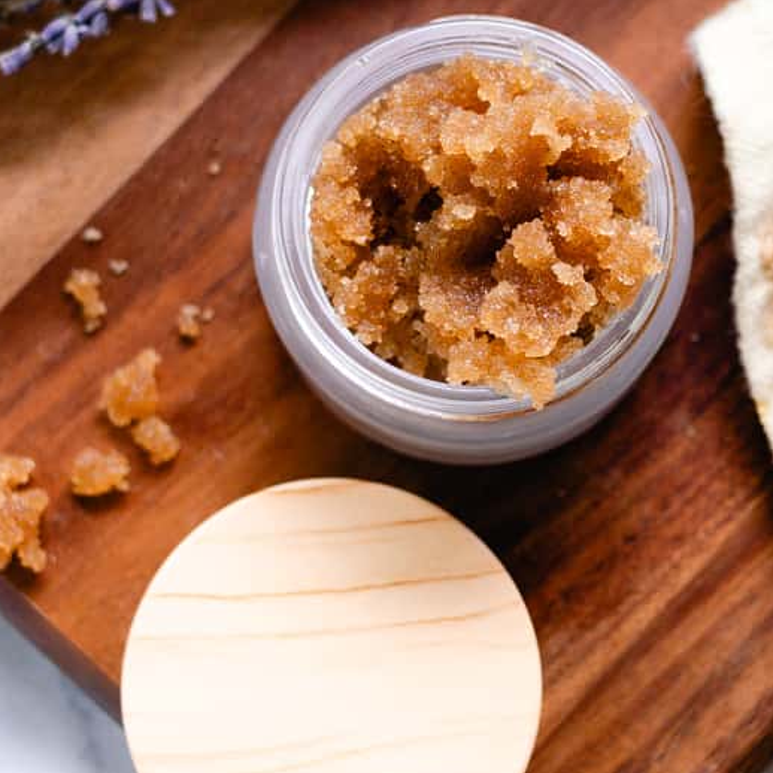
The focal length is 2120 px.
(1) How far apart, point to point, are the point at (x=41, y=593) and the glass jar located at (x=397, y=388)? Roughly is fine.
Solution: about 3 in
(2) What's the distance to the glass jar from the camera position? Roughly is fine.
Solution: about 12 in
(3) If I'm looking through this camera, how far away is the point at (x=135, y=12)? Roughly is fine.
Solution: about 14 in
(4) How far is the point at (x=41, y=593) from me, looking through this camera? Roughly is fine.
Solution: about 13 in
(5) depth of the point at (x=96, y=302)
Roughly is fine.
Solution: about 13 in
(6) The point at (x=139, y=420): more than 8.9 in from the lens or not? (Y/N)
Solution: Y
